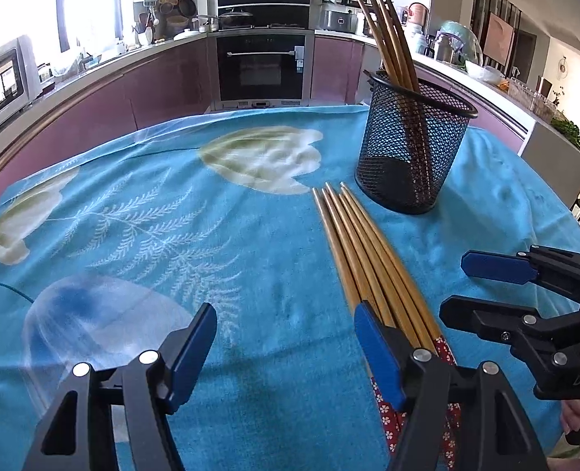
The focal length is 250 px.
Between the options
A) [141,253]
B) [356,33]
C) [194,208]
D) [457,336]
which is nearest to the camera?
[457,336]

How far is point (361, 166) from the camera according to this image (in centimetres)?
20.9

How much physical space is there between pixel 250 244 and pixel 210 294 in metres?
0.044

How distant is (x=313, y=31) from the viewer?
5.347 feet

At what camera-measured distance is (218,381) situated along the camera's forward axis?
0.107 metres

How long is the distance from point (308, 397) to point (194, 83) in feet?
6.861

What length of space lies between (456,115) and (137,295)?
236 mm

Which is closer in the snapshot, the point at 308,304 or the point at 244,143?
the point at 308,304

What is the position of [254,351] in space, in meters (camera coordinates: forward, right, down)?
(0.120, -0.018, 0.060)

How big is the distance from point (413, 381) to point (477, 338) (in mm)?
100

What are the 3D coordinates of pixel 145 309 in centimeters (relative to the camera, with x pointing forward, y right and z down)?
(12.9, -8.6, 4.4)

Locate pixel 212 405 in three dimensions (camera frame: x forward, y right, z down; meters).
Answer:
(0.098, -0.037, 0.082)

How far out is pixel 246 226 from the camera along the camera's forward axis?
0.584 ft

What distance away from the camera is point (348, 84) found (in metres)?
1.999

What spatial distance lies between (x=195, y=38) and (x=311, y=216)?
80.02 inches

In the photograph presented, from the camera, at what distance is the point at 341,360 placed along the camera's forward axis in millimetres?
118

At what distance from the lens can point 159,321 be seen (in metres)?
0.125

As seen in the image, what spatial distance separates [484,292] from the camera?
0.144 m

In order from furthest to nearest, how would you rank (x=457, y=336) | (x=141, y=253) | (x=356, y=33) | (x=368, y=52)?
1. (x=356, y=33)
2. (x=368, y=52)
3. (x=141, y=253)
4. (x=457, y=336)

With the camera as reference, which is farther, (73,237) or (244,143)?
(244,143)

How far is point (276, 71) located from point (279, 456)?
2.438 m

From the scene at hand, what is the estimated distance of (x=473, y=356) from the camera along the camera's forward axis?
114 millimetres

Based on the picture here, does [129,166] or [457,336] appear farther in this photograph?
[129,166]
